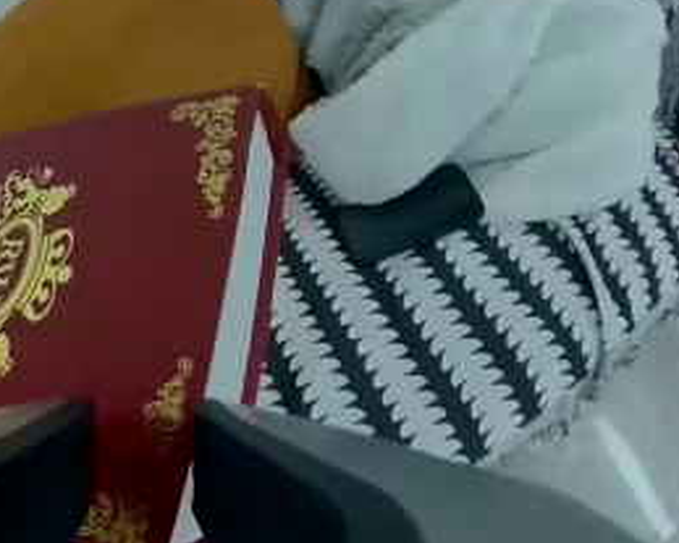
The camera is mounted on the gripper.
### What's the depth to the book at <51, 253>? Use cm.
roughly 10.7 cm

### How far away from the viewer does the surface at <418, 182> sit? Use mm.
roughly 440 mm

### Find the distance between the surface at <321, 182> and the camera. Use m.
roughly 0.529 m

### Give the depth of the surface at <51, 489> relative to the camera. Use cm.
roughly 6.7 cm

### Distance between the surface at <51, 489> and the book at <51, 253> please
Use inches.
roughly 3.1 in

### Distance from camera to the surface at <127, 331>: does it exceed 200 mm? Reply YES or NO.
NO

